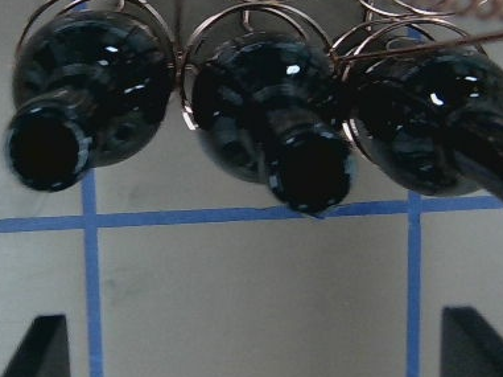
Input: How much farther forward along the gripper's axis is the bottle at (x=91, y=83) than the fingertips? No need to be exact. Reply in plain English.
Output: Roughly 0.06 meters ahead of the tips.
Input: For the bottle at (x=91, y=83), what's the left/right correction for the gripper? No need to be exact. Reply in plain English.
Output: Something like 0.05 meters left.
Input: For alignment with the bottle at (x=91, y=83), how much vertical motion in the tool frame does the gripper need? No need to be exact. Reply in plain English.
Output: Looks like 0.06 meters up.
